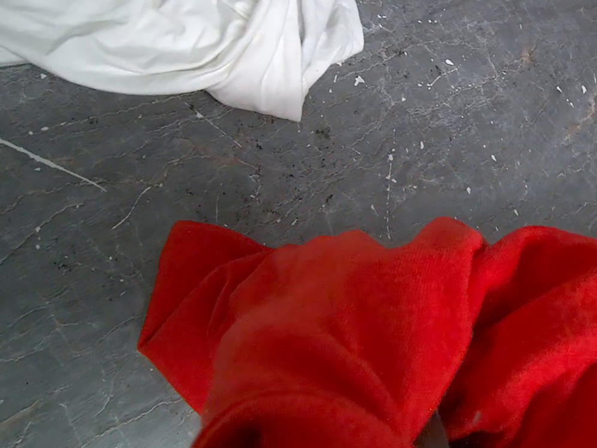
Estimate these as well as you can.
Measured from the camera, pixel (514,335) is 8 cm away.
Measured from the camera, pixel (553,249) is 9 cm away.
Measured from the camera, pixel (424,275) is 9 cm away.
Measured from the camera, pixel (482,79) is 39 cm away.
